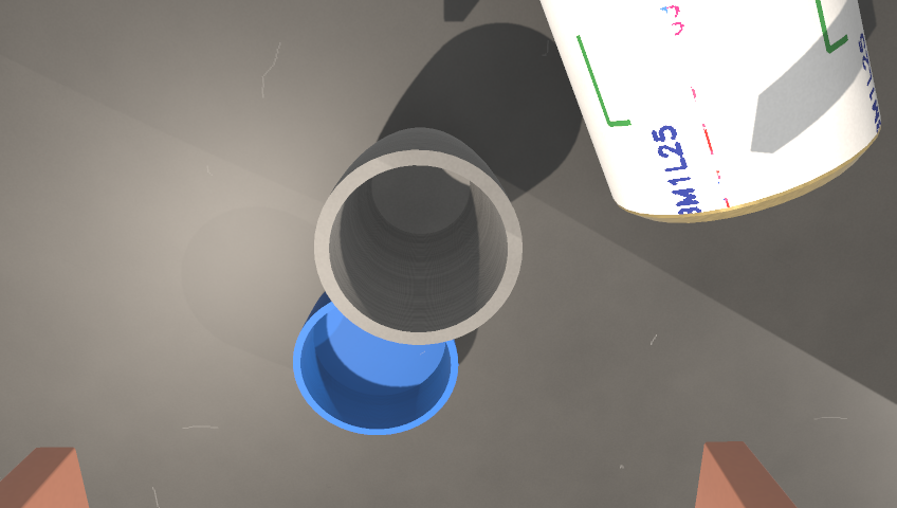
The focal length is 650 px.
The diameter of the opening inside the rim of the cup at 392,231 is 5 cm.
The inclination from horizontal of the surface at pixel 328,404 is 86 degrees.
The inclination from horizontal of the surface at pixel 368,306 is 89 degrees.
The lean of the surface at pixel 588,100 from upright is 13 degrees.
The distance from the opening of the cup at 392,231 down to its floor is 6 cm.
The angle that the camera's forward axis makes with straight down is 21 degrees.
